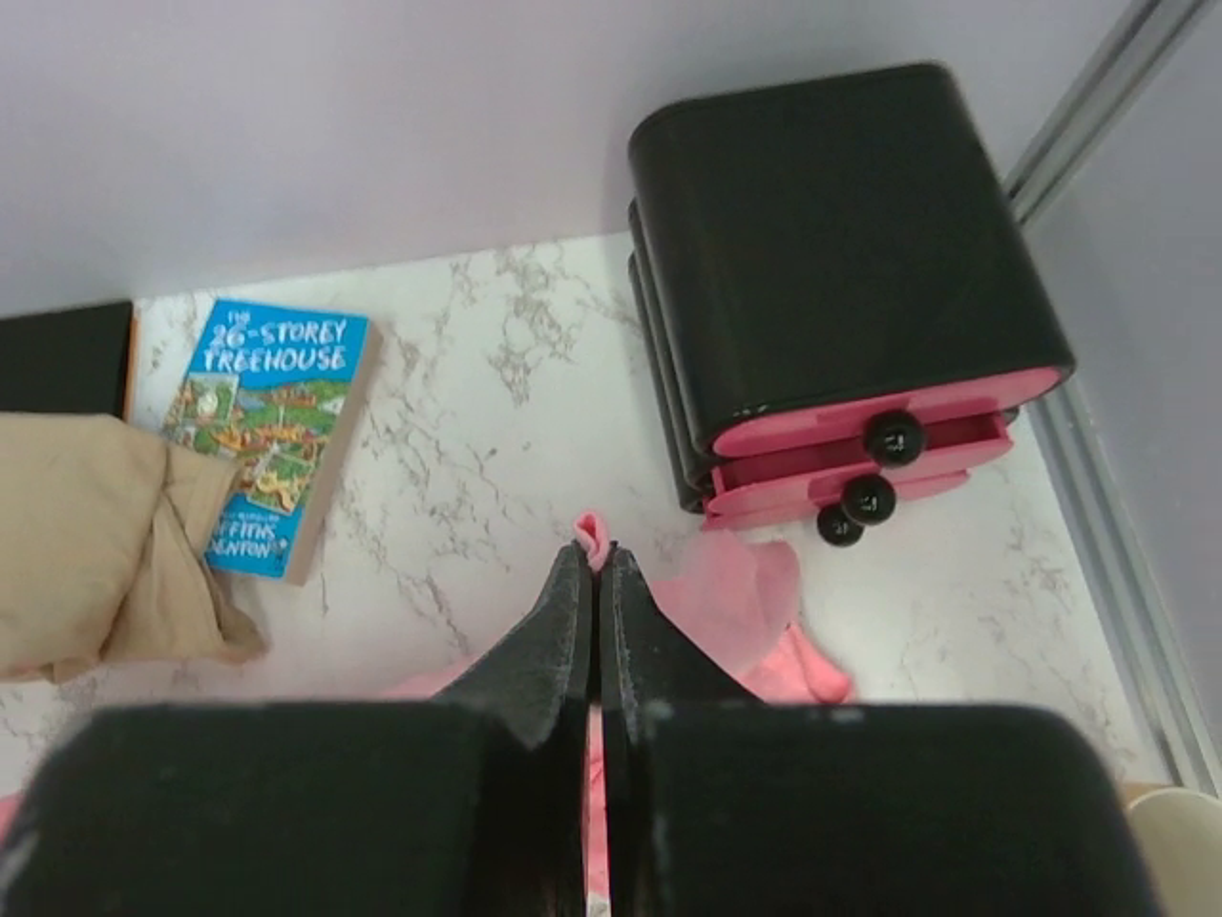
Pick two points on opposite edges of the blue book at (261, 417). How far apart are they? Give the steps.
Actual span ≈ 19.5 cm
Edges: (214, 568), (296, 309)
Span in pixels = √((296 − 214)² + (568 − 309)²) = 272 px
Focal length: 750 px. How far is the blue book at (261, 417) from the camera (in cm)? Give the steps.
Distance from the camera = focal length × actual span / span in pixels = 750 × 19.5 / 272 = 53.8 cm
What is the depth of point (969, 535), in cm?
51.2
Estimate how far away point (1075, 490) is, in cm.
53.3
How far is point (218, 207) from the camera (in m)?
0.50
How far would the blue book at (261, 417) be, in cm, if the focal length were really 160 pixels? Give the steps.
Distance from the camera = focal length × actual span / span in pixels = 160 × 19.5 / 272 = 11.5 cm
